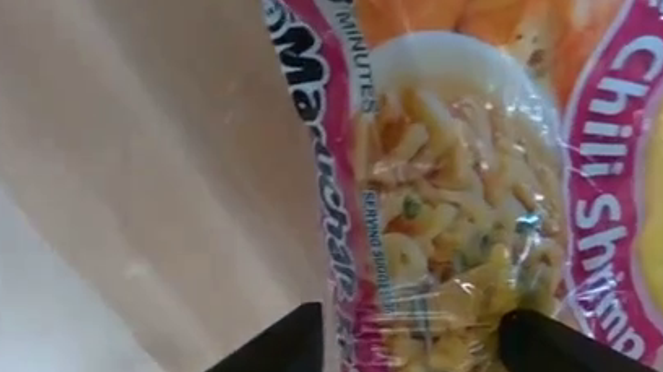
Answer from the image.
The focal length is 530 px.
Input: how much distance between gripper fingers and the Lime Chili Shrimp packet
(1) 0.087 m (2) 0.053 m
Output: (2) 0.053 m
